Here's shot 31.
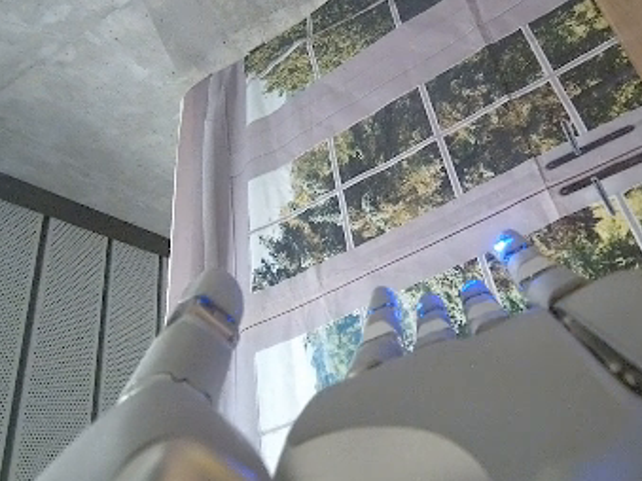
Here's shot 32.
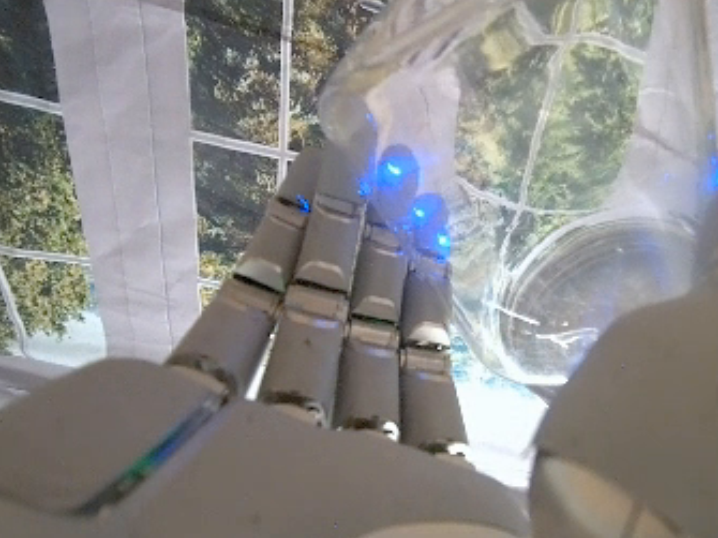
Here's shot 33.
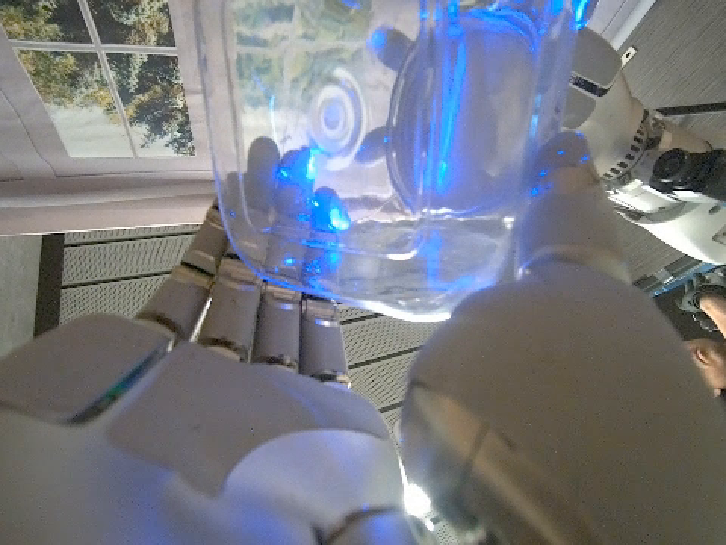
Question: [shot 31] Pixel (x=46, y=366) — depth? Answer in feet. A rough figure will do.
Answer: 4 ft

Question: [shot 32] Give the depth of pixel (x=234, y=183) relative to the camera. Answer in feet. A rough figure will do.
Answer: 2 ft

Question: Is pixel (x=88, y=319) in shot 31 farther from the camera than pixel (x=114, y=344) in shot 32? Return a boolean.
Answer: true

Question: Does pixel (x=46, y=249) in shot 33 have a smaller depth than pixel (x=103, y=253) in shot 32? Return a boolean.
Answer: false

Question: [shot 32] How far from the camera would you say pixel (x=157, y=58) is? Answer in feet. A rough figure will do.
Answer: 2 ft

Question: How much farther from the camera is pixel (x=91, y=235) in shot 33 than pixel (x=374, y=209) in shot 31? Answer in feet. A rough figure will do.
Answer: 2 ft

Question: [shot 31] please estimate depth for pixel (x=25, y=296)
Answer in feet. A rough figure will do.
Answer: 5 ft

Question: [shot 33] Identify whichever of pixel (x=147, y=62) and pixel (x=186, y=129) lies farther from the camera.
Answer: pixel (x=186, y=129)

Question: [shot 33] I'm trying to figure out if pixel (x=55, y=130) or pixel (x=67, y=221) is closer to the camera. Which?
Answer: pixel (x=55, y=130)

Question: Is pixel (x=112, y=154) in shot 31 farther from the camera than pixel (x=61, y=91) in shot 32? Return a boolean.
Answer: true

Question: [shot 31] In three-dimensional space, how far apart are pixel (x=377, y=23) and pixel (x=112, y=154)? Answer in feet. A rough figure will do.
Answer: 3 ft

